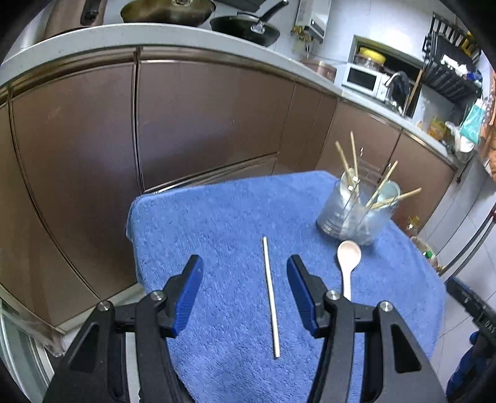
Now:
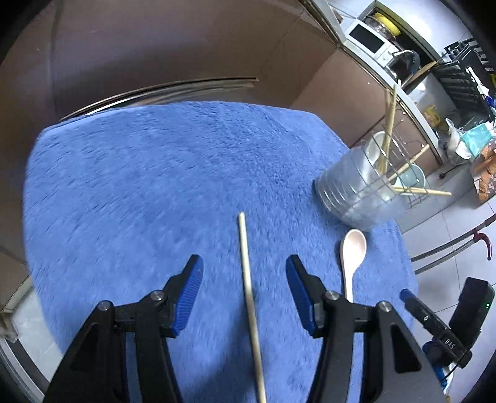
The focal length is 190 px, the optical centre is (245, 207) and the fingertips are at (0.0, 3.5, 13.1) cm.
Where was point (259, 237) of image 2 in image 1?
[276, 250]
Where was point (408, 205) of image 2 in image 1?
[392, 214]
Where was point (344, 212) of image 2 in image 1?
[339, 232]
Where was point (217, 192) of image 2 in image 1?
[250, 228]
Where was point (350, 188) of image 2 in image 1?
[337, 212]
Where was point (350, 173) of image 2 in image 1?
[333, 204]
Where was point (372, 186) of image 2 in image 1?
[349, 207]
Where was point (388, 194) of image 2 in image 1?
[365, 209]
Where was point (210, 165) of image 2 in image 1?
[246, 215]
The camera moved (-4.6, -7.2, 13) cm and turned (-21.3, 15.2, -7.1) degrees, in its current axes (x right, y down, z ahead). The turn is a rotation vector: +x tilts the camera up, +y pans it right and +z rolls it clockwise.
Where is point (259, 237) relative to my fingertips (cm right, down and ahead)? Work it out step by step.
Match in image 1: (276, 250)
Lens distortion: small
Corrected for the turn = (276, 250) rotated by (21.3, -15.2, 7.1) degrees = (224, 178)
Parallax in y = 178 - 237 = -59 px
Pixels from centre = 178 - 207 = -29 px
Depth = (focal length · move down - pixels from centre · move ahead) / parallax = (190 · (-7.2) - (-29) · 13) / (-59) = (-1368 - (-377)) / (-59) = -991 / (-59) = 16.8 cm
Right of the camera = (x - centre x) · depth / focal length = (259 - 245) · 16.8 / 190 = 1.2 cm
Down from the camera = (y - centre y) · depth / focal length = (237 - 207) · 16.8 / 190 = 2.7 cm
Offset = (right, down, depth) - fingertips = (1.2, 2.7, 16.8) - (0.0, 3.5, 13.1) = (1.2, -0.8, 3.7) cm
Between the fingers? no
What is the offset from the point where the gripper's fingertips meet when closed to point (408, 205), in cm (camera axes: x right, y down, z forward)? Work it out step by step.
Match in image 1: (392, 214)
Lens distortion: too large to triangulate
Estimated depth ≈ 20.6 cm
Right of the camera ≈ 24.4 cm
Down from the camera ≈ -0.3 cm
Offset = (right, down, depth) - fingertips = (24.4, -0.3, 20.6) - (0.0, 3.5, 13.1) = (24.4, -3.8, 7.5) cm
Between the fingers? no
